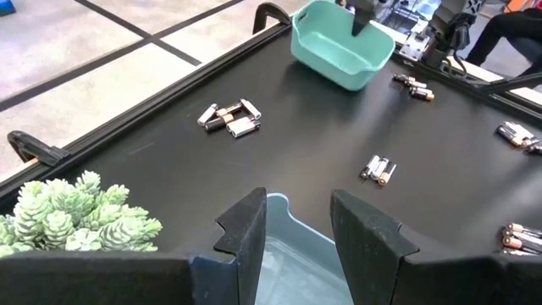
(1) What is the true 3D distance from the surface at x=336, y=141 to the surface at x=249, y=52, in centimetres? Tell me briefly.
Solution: ~30cm
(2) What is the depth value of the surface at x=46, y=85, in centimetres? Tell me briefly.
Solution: That's 155cm.
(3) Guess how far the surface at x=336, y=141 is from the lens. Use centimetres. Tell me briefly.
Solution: The surface at x=336, y=141 sits about 49cm away.
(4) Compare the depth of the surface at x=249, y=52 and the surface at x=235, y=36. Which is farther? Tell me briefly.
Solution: I think the surface at x=235, y=36.
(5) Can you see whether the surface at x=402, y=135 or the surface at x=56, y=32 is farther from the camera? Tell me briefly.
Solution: My answer is the surface at x=56, y=32.
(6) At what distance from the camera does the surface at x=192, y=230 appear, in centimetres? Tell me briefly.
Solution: 35cm.
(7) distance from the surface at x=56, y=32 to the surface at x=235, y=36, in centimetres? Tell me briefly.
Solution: Somewhere around 125cm.
